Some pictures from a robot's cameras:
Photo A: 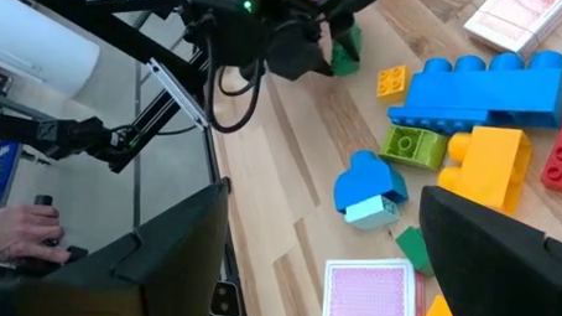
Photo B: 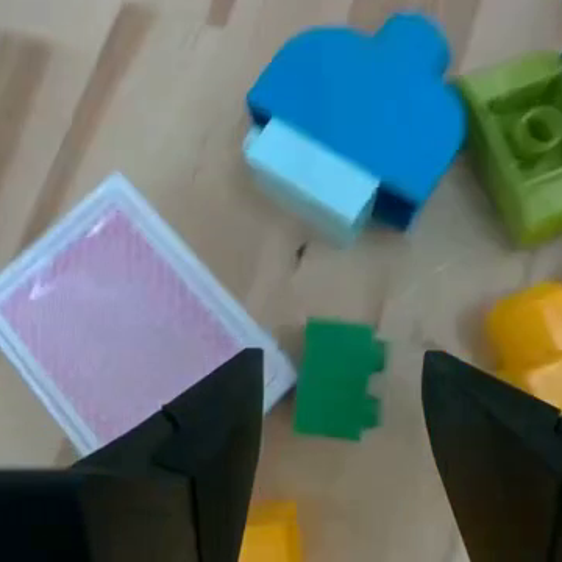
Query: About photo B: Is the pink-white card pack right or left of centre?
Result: left
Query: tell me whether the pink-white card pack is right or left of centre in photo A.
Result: right
